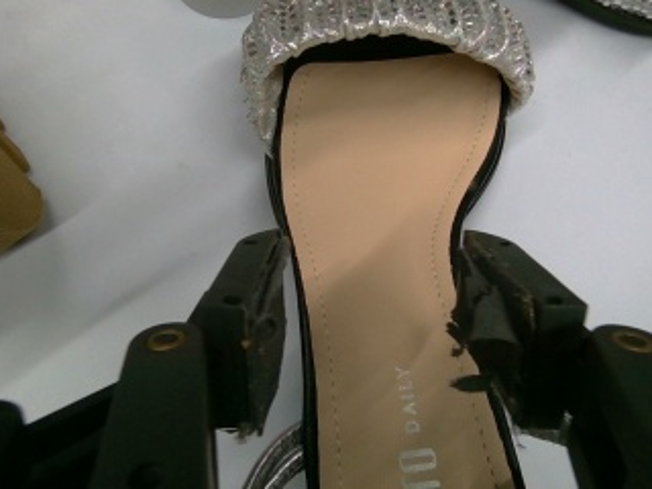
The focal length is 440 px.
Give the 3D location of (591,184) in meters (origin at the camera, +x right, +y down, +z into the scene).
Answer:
(0.103, -0.023, 0.169)

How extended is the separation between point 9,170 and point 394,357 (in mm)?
127

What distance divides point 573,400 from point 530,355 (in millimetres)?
10

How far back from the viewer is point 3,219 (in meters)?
0.120

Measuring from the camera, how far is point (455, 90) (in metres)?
0.156

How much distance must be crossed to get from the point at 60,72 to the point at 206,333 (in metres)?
0.146

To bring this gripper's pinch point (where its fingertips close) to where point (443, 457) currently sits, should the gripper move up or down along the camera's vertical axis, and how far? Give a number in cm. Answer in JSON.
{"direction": "down", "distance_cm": 4.3}

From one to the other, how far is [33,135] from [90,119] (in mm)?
21

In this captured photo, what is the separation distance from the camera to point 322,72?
156mm

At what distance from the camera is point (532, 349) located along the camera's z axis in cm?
7.3

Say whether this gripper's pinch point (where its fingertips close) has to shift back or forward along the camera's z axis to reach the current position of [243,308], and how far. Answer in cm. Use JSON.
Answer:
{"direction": "back", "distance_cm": 3.9}

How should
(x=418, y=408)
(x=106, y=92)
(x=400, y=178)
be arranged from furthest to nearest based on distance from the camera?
(x=106, y=92) → (x=400, y=178) → (x=418, y=408)

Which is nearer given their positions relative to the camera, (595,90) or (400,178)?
(400,178)

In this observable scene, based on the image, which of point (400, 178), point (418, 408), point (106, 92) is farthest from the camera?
point (106, 92)

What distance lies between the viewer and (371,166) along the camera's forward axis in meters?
0.146

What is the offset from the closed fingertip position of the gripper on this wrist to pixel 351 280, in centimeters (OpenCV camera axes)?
(-0.5, 0.3, 1.4)

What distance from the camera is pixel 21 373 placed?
0.480 feet

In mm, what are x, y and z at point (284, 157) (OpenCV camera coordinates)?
(-14, -29, 146)

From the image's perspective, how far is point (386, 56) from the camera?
0.159 metres

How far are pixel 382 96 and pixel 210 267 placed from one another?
85mm

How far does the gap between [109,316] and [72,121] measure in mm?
74

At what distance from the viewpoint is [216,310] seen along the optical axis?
2.92 inches

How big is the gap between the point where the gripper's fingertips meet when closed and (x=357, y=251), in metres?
0.020

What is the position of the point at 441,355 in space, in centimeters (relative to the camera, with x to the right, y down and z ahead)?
(3.0, 2.9, 11.5)

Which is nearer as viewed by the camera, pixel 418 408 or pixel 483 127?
pixel 418 408

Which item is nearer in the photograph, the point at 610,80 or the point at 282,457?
the point at 282,457

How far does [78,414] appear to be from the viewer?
6.6cm
